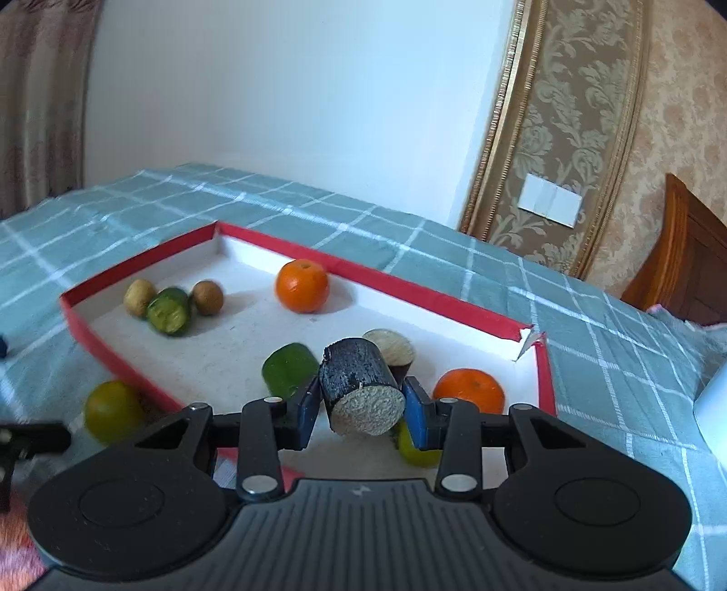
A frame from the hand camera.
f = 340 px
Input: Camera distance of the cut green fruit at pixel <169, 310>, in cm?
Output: 20
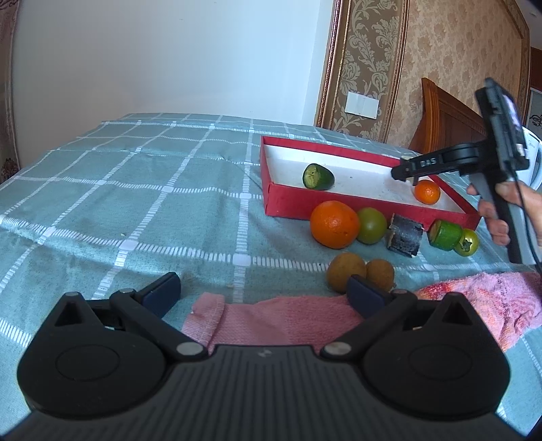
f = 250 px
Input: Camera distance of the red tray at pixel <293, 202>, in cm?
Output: 23
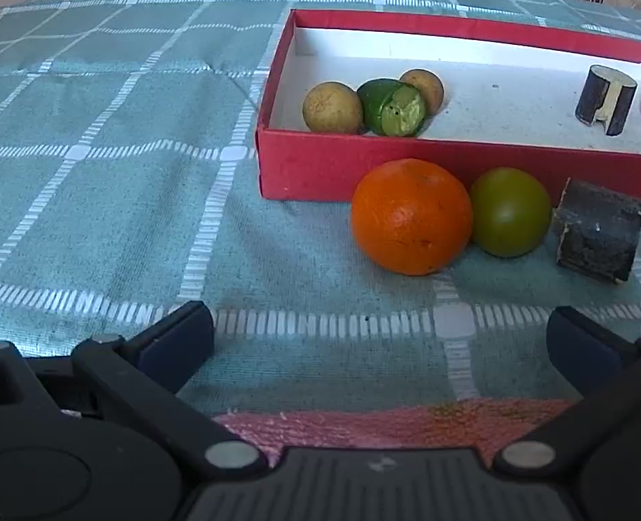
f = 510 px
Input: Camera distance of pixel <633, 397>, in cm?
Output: 7
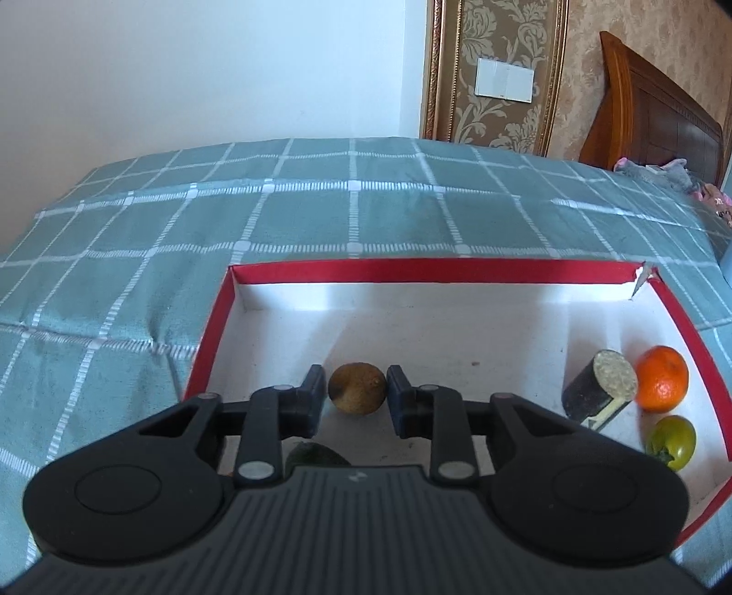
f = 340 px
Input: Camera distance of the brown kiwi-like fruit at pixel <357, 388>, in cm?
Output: 14
